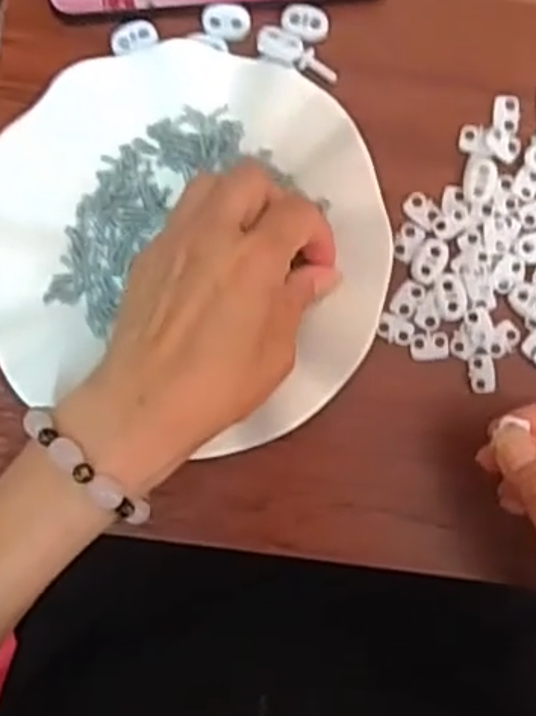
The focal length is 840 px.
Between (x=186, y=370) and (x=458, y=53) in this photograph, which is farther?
(x=458, y=53)

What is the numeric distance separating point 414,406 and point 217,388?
0.12 m

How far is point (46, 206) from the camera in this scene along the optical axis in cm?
39.9

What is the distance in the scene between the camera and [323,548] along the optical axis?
1.367 ft

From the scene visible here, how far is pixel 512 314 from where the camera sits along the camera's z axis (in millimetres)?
406

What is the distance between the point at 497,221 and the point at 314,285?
0.328 feet

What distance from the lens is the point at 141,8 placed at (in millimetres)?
410

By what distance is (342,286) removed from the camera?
0.39 m

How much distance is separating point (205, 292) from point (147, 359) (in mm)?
35

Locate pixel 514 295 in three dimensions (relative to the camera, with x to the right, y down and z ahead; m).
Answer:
(0.119, -0.030, 0.406)

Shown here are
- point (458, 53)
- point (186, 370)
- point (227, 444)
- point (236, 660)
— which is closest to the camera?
point (186, 370)

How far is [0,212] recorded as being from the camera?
1.286 ft

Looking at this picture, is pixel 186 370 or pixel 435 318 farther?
pixel 435 318

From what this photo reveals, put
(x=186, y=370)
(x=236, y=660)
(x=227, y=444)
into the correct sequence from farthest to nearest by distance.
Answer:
(x=236, y=660) > (x=227, y=444) > (x=186, y=370)

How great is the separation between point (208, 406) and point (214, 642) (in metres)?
0.23

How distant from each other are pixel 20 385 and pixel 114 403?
0.237 ft

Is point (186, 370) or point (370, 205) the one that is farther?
point (370, 205)

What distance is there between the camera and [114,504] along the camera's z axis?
32.1 cm

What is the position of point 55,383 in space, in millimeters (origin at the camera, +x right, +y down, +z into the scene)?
(-96, 12, 387)

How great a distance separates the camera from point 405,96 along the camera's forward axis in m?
0.42

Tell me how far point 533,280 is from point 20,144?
25.0cm

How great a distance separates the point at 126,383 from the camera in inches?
13.02

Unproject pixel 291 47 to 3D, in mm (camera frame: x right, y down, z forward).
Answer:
(12, -149, 412)
